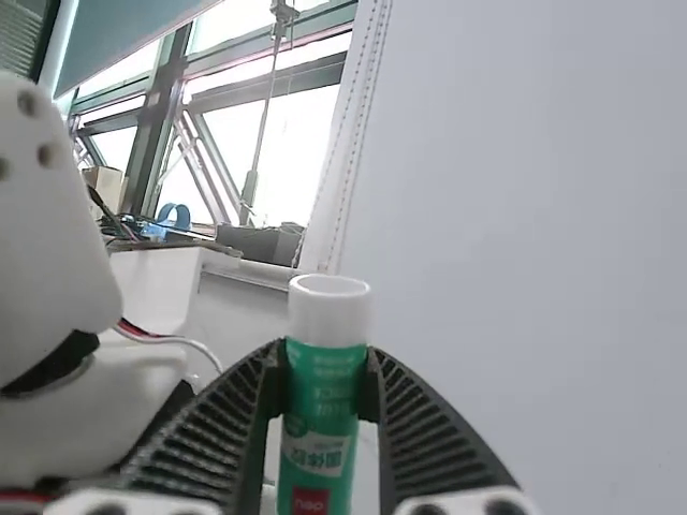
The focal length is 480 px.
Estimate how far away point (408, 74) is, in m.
0.566
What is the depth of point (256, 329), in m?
0.640
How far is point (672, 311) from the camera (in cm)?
35.2
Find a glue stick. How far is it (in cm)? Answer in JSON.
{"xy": [320, 476], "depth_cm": 12.5}
